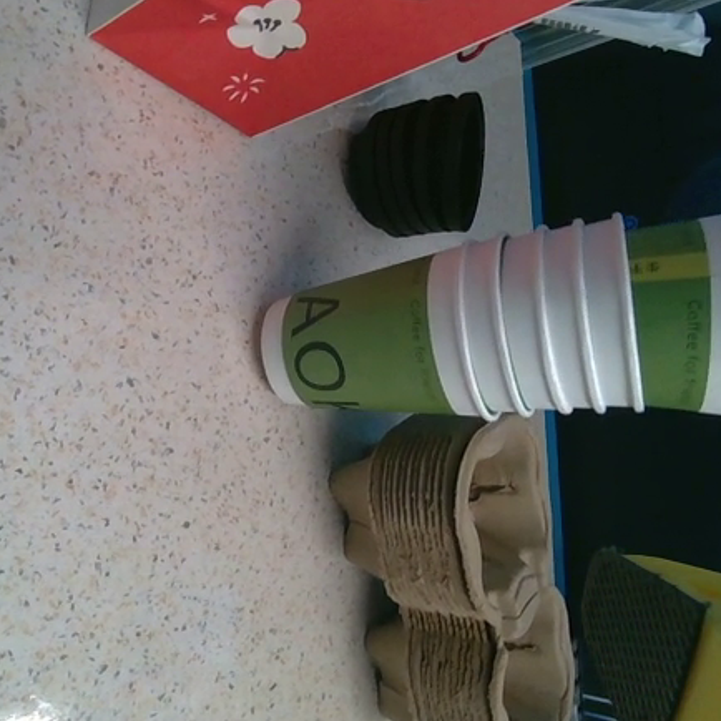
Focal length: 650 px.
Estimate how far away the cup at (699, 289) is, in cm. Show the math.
Real size ≈ 6.6 cm
Endpoints: (692, 221), (712, 413)
Apparent size = √((712 − 692)² + (413 − 221)²) = 193 px
Distance = focal length × real size / apparent size = 650 × 6.6 / 193 = 22.2 cm
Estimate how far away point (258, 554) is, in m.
0.343
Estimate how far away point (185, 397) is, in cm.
31.4
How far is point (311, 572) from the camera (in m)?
0.375
